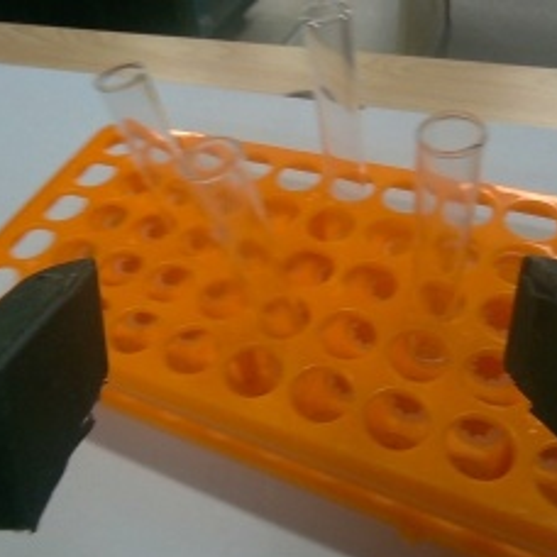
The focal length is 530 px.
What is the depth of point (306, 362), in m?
0.16
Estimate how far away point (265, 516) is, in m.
0.18
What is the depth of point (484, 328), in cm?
16.4
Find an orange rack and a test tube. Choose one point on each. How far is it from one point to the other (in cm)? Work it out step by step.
Orange rack: at (367, 401), depth: about 15.3 cm
Test tube: at (328, 64), depth: about 16.9 cm
Offset in the image plane: about 10.5 cm
Depth offset = 16.9 - 15.3 = 1.6 cm
Total distance = sqrt(offset in the image plane^2 + depth offset^2) = sqrt(10.5^2 + 1.6^2) = 10.6 cm
